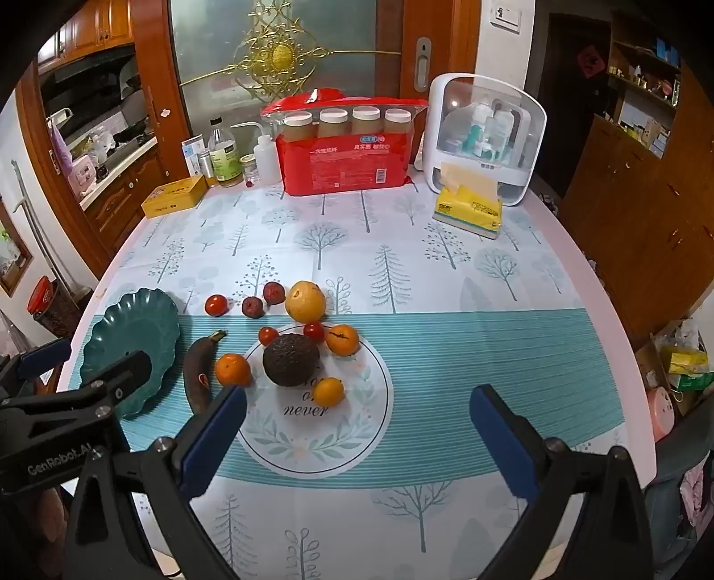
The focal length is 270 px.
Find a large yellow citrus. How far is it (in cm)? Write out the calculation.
Pixel: (306, 299)
Endpoints: (290, 288), (320, 317)
Size in pixels = √((320 - 290)² + (317 - 288)²) = 42 px
True size ≈ 5.5 cm
Distance = focal length · true size / size in pixels = 270 · 5.5 / 42 = 35.4 cm
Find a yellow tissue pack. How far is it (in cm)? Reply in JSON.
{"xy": [469, 204], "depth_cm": 46.2}
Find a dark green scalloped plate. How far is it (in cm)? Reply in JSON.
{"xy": [145, 319], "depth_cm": 36.2}
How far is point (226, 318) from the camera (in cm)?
37.5
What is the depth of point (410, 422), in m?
0.291
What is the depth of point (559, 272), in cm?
43.5
